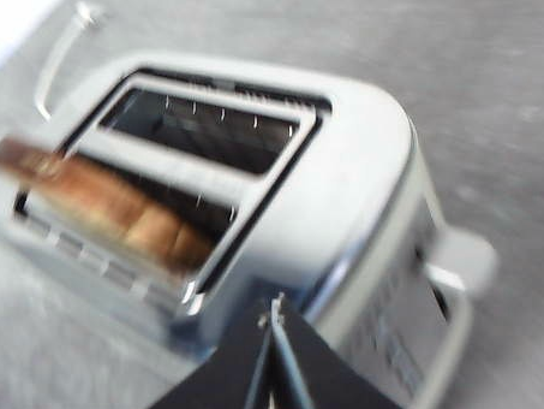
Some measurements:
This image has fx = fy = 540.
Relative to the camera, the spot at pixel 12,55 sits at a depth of 896mm.
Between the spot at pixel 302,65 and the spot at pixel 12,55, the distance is 568mm.
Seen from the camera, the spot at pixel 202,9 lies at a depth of 733mm.
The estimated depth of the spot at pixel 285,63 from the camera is 587mm.
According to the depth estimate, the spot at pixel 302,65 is 574mm from the camera.
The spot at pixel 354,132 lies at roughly 233mm from the camera.
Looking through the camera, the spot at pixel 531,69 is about 446mm away.
